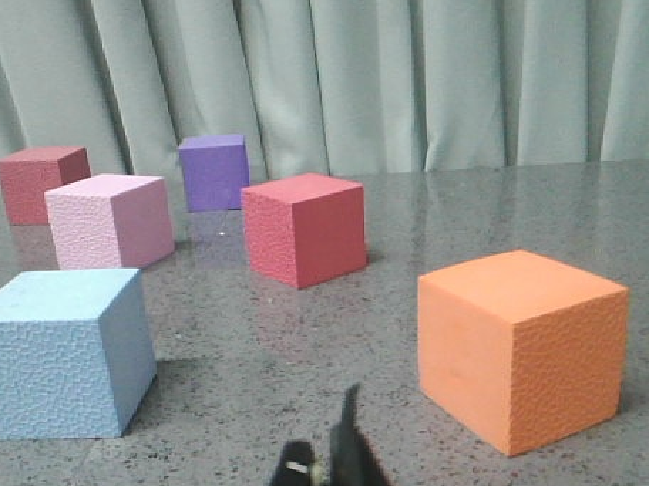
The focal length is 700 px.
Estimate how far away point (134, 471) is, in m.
0.29
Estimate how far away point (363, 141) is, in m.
0.76
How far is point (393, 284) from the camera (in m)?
0.46
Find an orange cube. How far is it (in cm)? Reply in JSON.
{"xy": [521, 346], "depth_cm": 26.1}
